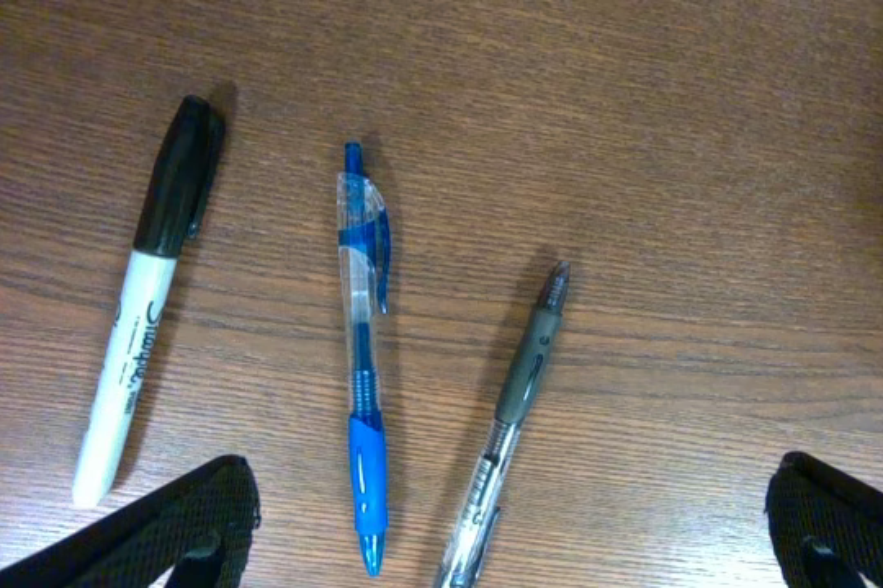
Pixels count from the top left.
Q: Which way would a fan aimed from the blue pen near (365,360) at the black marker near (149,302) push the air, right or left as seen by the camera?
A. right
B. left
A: B. left
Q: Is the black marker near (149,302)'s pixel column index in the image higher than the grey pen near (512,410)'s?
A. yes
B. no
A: B. no
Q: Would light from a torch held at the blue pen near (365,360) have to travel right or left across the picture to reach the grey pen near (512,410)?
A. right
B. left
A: A. right
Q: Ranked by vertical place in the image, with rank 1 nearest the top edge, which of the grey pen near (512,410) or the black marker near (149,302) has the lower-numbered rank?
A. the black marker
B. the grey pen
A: A. the black marker
